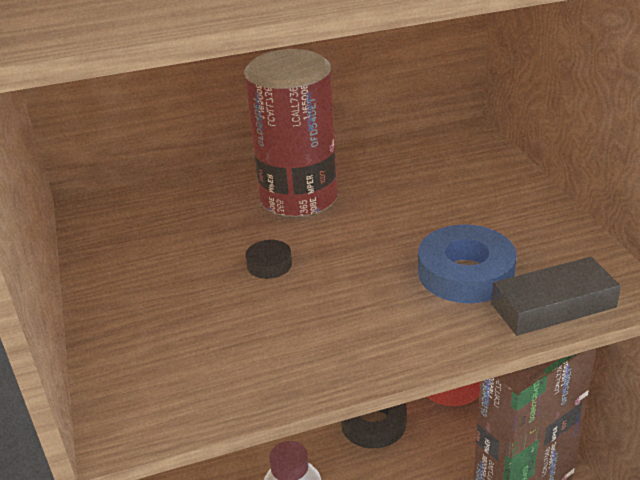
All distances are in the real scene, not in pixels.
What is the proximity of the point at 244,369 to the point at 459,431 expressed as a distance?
336mm

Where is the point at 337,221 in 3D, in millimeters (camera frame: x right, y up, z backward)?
(14, 15, -669)

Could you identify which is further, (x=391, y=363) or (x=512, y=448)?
(x=512, y=448)

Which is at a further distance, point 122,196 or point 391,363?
point 122,196

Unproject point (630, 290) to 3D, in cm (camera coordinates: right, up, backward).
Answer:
(22.0, -3.6, -57.6)

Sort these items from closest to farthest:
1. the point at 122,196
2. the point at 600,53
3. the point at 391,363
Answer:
1. the point at 391,363
2. the point at 600,53
3. the point at 122,196

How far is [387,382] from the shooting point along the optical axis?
518 mm

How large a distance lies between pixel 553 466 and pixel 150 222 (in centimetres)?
39.4

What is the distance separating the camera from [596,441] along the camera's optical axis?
72.7 cm

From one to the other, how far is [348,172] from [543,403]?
0.850ft

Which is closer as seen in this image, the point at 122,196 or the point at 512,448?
the point at 512,448

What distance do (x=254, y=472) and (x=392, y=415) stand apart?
0.14 meters

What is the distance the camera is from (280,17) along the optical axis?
36.4 cm

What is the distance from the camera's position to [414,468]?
2.510 feet

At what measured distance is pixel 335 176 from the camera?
0.68 metres

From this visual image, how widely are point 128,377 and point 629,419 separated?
401mm

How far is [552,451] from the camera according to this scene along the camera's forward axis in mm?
672

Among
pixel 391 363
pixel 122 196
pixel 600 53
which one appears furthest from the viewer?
pixel 122 196

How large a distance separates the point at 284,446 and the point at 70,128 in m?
0.31

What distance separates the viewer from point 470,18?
0.74 metres

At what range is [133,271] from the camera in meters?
0.63

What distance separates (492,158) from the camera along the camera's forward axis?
0.74 metres

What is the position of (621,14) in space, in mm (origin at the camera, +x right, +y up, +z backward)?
(207, 155, -559)
